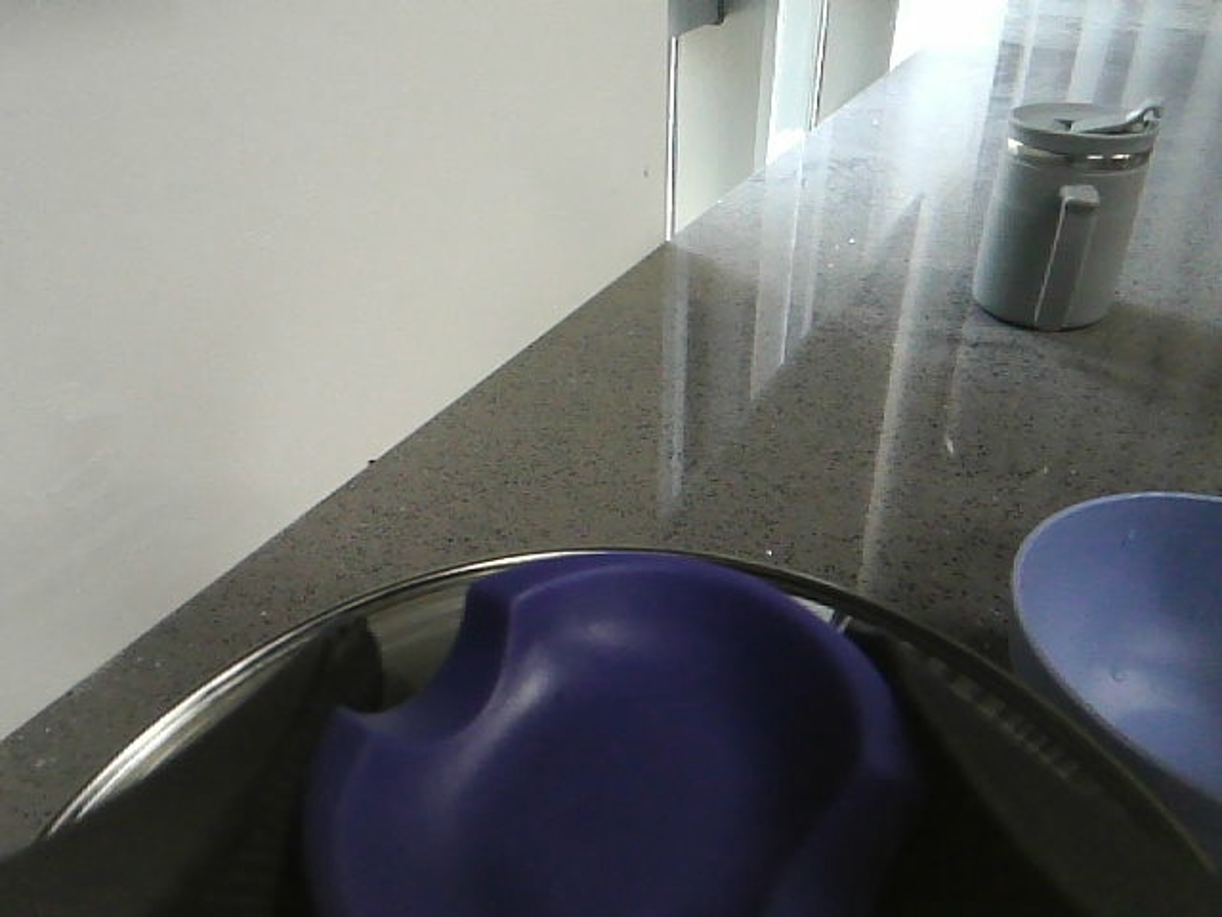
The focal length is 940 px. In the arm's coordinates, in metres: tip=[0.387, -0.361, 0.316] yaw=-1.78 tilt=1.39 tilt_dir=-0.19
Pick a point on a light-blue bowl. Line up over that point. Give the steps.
Light-blue bowl: at (1117, 577)
Spot straight below the gripper: (609, 687)
Error right in the picture: about 0.187 m
Error up in the picture: about 0.196 m
Picture right, in the arm's axes = (cos(yaw), sin(yaw)) = (cos(-1.78), sin(-1.78)) = (-0.208, -0.978)
Picture up, in the arm's axes = (-sin(yaw), cos(yaw)) = (0.978, -0.208)
Move = error right * picture right + error up * picture up = 0.187 * (-0.208, -0.978) + 0.196 * (0.978, -0.208) = (0.153, -0.224) m
Target = tip + move = (0.387, -0.361) + (0.153, -0.224) = (0.540, -0.585) m
Length of the move = sqrt(0.153^2 + (-0.224)^2) = 0.271 m
Lined up already (within 0.02 m)? 0.271 >= 0.02, so no
